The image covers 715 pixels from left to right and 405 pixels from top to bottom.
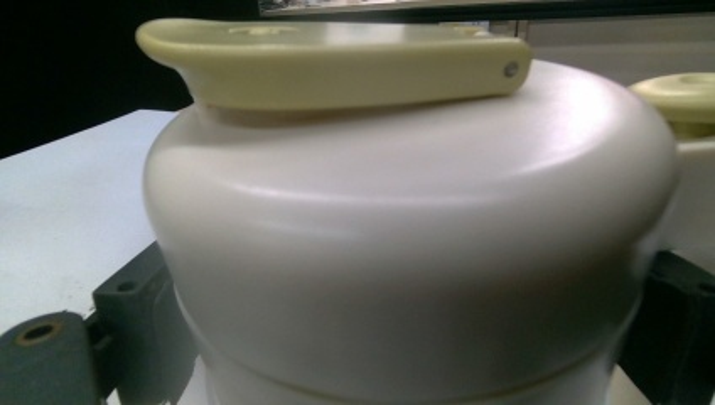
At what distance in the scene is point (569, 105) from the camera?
0.206 ft

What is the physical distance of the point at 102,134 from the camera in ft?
1.684

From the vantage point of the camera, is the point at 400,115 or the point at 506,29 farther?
the point at 506,29

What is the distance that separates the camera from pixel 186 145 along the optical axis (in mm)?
59

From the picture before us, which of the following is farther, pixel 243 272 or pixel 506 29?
pixel 506 29

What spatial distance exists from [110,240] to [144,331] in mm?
260

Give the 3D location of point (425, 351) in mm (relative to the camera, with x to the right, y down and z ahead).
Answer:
(9, 20, 50)

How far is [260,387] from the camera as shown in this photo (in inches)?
2.42

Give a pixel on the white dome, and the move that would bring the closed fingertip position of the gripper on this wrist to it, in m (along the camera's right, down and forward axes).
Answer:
[405,245], offset (-0.003, -0.001, -0.068)

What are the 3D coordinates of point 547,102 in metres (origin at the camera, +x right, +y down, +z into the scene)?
(0.033, -0.018, 0.064)

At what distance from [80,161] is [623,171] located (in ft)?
1.725

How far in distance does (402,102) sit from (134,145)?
48.9cm

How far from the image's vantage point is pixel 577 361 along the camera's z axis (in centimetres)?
5.8

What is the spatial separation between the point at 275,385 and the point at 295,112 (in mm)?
45

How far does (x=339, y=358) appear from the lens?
5.2cm

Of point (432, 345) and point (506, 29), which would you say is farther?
point (506, 29)

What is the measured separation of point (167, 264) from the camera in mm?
64

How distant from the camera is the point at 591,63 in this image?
1.204m

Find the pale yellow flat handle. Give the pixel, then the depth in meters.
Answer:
(338, 64), 0.056 meters
